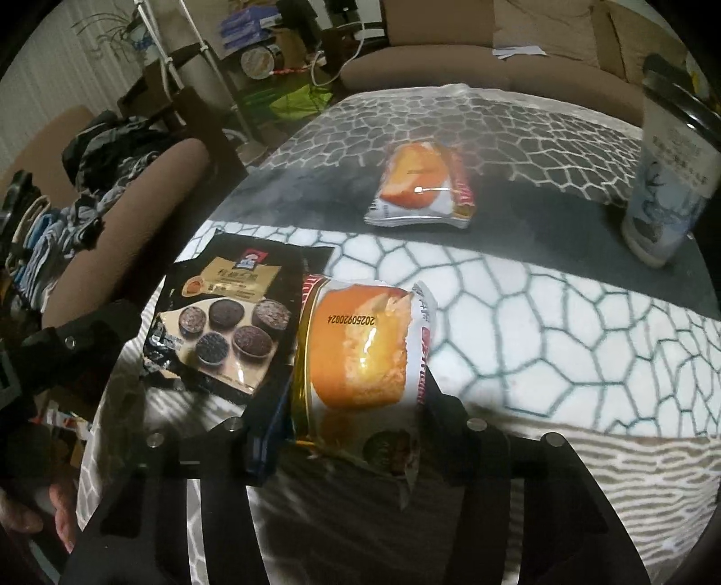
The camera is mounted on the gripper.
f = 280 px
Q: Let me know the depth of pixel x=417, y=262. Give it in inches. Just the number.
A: 6.7
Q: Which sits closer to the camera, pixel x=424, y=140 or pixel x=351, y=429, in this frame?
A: pixel x=351, y=429
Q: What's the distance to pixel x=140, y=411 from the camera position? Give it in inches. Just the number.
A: 6.3
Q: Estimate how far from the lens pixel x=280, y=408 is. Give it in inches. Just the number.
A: 3.4
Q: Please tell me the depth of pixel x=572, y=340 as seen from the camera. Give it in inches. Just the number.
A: 4.5
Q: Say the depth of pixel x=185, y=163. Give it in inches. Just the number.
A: 23.3
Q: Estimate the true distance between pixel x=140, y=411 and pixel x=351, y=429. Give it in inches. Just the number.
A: 7.4
